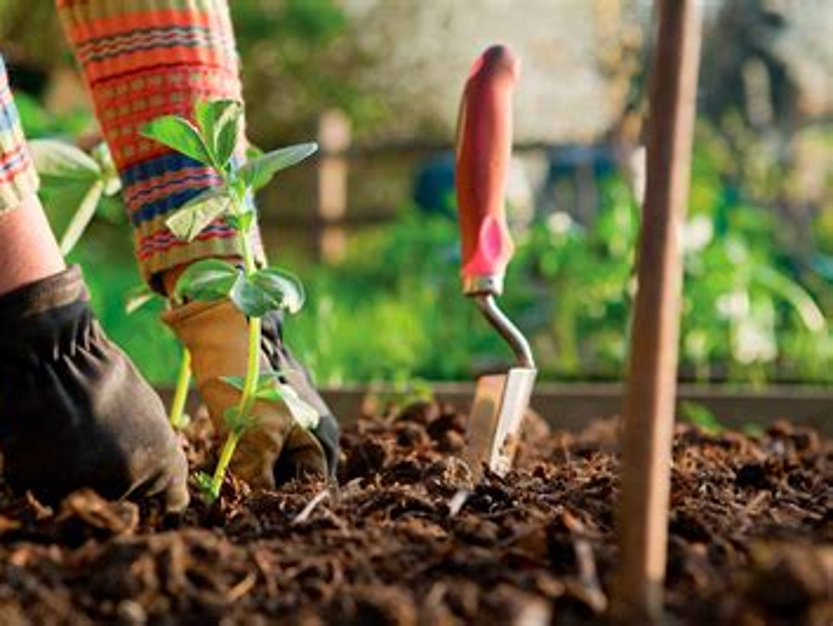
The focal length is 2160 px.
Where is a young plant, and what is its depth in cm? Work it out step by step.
Pixel: (231, 276)
Edge pixels: (212, 102), (217, 493)
Apparent size = √((217 − 212)² + (493 − 102)²) = 391 px
Real size ≈ 20.6 cm
Depth = focal length × real size / apparent size = 2160 × 20.6 / 391 = 113.8 cm
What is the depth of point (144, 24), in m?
1.264
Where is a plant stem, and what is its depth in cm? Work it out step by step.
Pixel: (248, 375)
Edge pixels: (215, 497), (236, 201)
Apparent size = √((236 − 215)² + (497 − 201)²) = 297 px
Real size ≈ 15.8 cm
Depth = focal length × real size / apparent size = 2160 × 15.8 / 297 = 114.9 cm
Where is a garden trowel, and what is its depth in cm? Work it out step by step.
Pixel: (490, 252)
Edge pixels: (485, 50), (500, 474)
Apparent size = √((500 − 485)² + (474 − 50)²) = 424 px
Real size ≈ 24.9 cm
Depth = focal length × real size / apparent size = 2160 × 24.9 / 424 = 126.8 cm
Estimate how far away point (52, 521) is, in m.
1.055
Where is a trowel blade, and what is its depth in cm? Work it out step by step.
Pixel: (497, 420)
Edge pixels: (474, 481), (516, 368)
Apparent size = √((516 − 474)² + (481 − 368)²) = 121 px
Real size ≈ 7.2 cm
Depth = focal length × real size / apparent size = 2160 × 7.2 / 121 = 128.5 cm
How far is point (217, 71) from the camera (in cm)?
127.9
